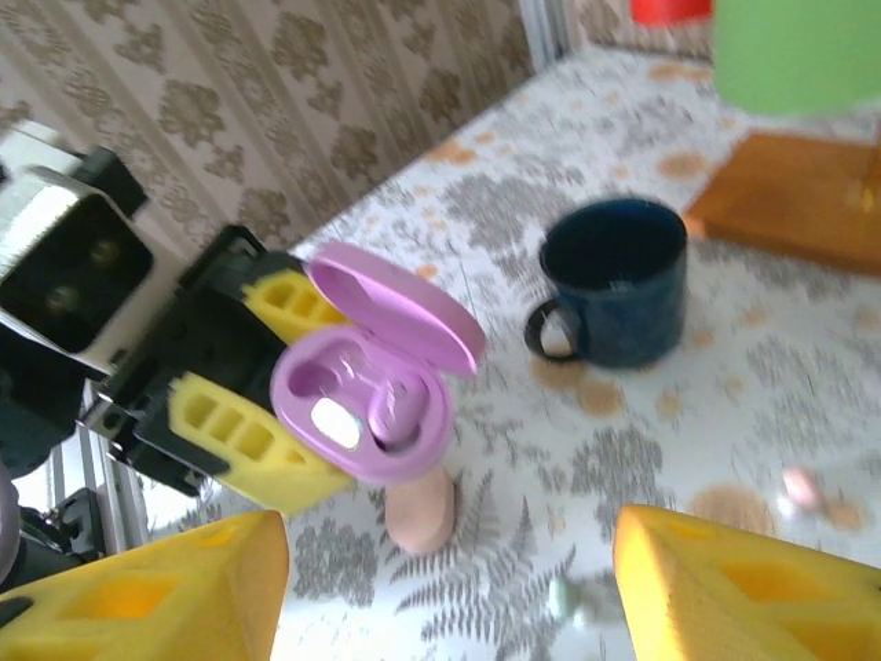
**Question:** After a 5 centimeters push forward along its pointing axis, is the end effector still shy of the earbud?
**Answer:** yep

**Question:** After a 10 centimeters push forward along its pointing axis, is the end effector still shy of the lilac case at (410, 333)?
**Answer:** nope

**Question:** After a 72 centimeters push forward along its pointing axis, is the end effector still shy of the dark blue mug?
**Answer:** nope

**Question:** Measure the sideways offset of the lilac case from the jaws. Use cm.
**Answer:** left by 1.1 centimeters

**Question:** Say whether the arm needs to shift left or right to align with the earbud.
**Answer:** left

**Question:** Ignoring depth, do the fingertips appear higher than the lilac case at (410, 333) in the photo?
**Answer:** nope

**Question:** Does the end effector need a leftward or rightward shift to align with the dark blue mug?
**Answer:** right

